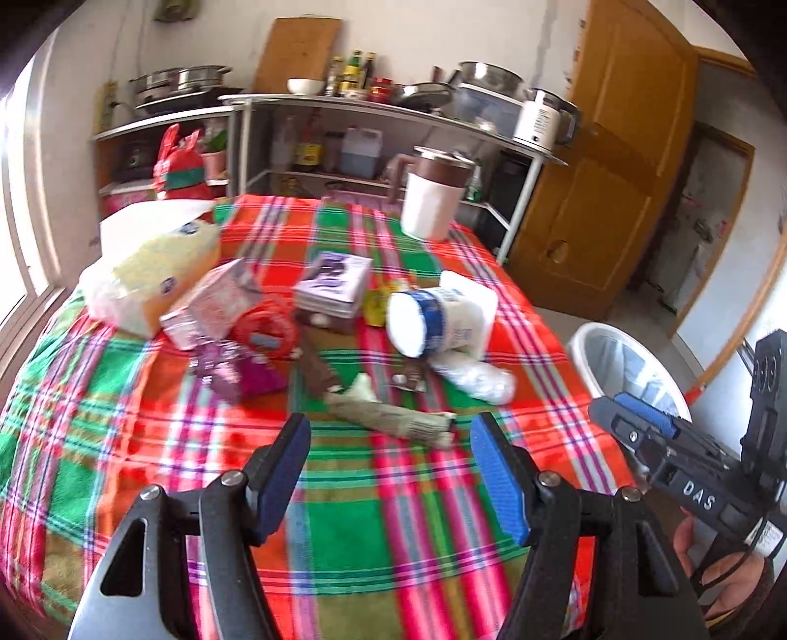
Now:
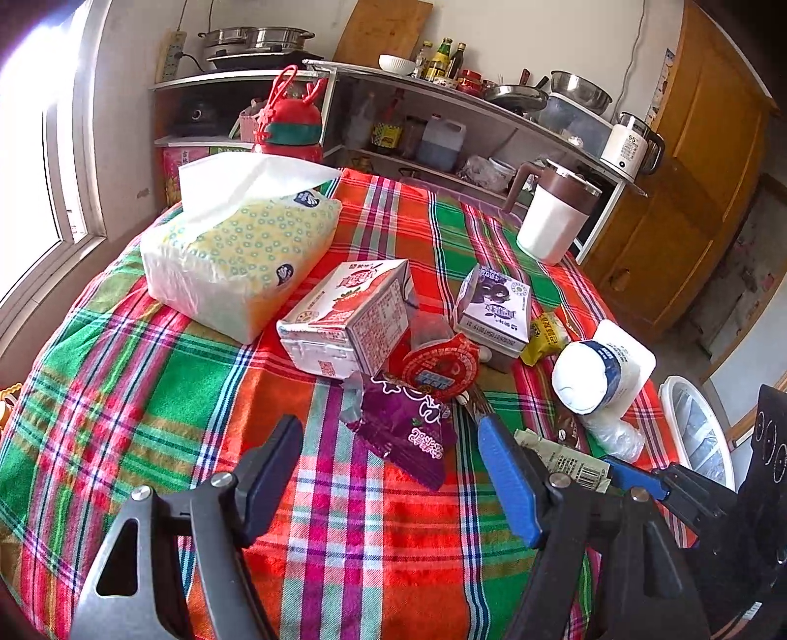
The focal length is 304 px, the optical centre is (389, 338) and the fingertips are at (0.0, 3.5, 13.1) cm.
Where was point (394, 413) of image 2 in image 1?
[208, 358]
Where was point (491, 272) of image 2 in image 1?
[333, 255]
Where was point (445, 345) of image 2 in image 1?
[256, 310]
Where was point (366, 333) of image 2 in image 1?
[205, 310]
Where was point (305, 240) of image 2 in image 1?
[185, 259]
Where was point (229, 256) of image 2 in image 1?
[131, 278]
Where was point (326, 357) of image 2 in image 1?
[187, 333]
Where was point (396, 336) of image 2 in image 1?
[236, 313]
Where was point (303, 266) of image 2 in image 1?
[185, 278]
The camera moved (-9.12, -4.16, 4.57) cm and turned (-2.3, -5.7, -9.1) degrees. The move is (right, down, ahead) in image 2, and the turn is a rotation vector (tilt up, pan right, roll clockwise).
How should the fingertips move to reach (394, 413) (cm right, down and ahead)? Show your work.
Same point in image 1: (208, 358)
Lens distortion: too large to triangulate
Estimated depth ≈ 11.9 cm
Right of the camera = (x - centre x) × depth / focal length = (394 - 389) × 11.9 / 304 = 0.2 cm
Down from the camera = (y - centre y) × depth / focal length = (413 - 338) × 11.9 / 304 = 2.9 cm
Offset = (right, down, depth) - fingertips = (0.2, 2.9, 11.9) - (0.0, 3.5, 13.1) = (0.2, -0.6, -1.2) cm
If I closed now, would that point be between the fingertips? yes
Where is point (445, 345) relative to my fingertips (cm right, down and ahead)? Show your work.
Same point in image 1: (256, 310)
Lens distortion: too large to triangulate
Estimated depth ≈ 14.7 cm
Right of the camera = (x - centre x) × depth / focal length = (445 - 389) × 14.7 / 304 = 2.7 cm
Down from the camera = (y - centre y) × depth / focal length = (345 - 338) × 14.7 / 304 = 0.3 cm
Offset = (right, down, depth) - fingertips = (2.7, 0.3, 14.7) - (0.0, 3.5, 13.1) = (2.7, -3.2, 1.6) cm
If I closed now, would that point be between the fingertips? no
